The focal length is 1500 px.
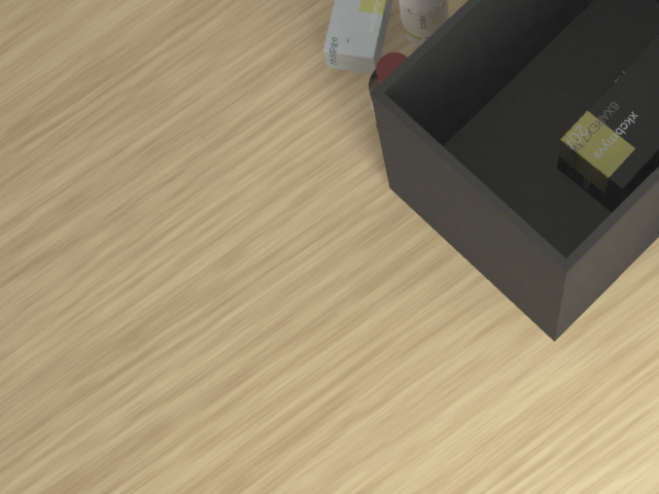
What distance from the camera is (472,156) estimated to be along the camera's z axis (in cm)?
132.6

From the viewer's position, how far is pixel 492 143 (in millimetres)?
1327

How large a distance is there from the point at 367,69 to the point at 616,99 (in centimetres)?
23.3

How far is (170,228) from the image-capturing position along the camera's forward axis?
1.339m

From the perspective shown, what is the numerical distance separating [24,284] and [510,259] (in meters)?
0.447

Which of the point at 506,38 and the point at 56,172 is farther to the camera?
the point at 56,172

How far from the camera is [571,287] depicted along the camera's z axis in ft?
3.713

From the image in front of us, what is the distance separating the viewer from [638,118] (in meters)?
1.243

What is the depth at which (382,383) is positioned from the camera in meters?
1.279

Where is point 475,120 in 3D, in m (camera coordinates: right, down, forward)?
(0.130, -0.113, 1.335)

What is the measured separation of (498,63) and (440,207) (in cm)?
14.5

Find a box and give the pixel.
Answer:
(638, 120)

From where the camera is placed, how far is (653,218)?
118.9 cm

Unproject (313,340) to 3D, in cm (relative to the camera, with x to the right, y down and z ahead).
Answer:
(-1.4, 8.1, 129.6)

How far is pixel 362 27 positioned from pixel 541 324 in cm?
31.0

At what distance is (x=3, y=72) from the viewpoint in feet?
4.597
